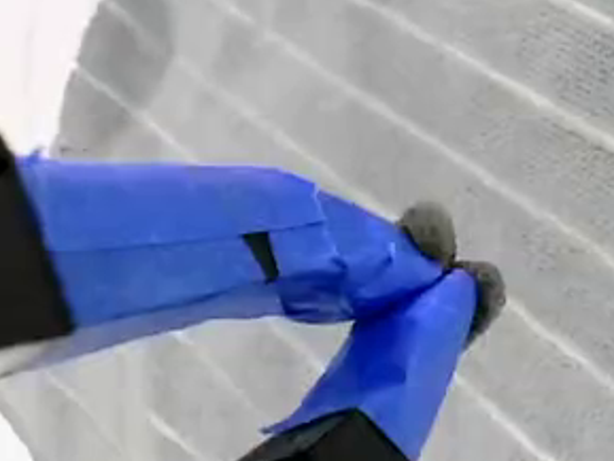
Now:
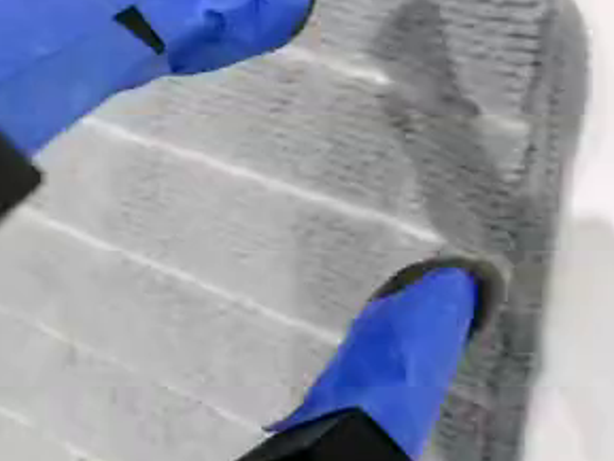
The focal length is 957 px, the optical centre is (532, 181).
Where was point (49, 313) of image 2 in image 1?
[464, 151]
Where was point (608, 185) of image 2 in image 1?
out of view
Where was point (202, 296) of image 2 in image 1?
out of view
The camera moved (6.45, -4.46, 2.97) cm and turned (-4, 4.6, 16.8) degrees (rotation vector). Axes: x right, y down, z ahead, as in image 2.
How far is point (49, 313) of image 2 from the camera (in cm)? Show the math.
Match in image 1: (464, 151)
Lens distortion: small
With the camera's turn undone = (464, 151) rotated by (4, -4.6, -16.8) degrees = (371, 117)
Parallax in x = 371 - 49 = 322 px
Pixels from centre = 371 - 532 = -161 px
Depth = (focal length × move right - pixels from centre × move ahead) / parallax = (957 × 6.45 - (-161) × 2.97) / 322 = (6172.65 - (-478.17)) / 322 = 6650.82 / 322 = 20.7 cm
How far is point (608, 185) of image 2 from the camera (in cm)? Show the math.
Match in image 1: out of view, so can't triangulate
Depth ≈ 14.2 cm
